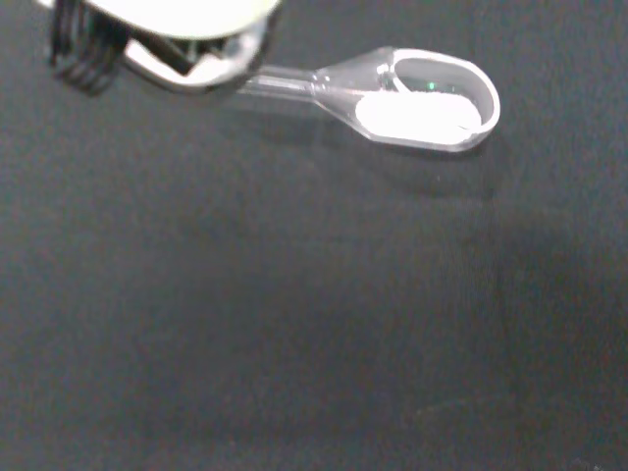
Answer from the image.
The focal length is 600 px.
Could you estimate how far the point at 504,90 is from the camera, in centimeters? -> 25.5
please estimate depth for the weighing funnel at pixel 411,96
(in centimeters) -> 23.4
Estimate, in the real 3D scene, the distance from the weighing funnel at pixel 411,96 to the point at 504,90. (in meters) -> 0.048
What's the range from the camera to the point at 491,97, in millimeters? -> 236
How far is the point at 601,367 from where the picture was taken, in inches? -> 8.1
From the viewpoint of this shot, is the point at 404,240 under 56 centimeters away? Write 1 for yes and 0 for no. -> 1
